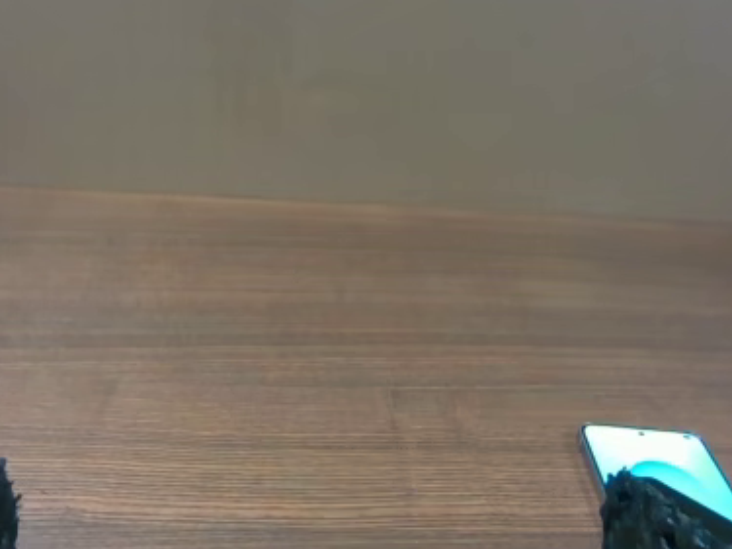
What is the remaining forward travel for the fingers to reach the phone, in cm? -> 19.2cm
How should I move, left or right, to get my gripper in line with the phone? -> right
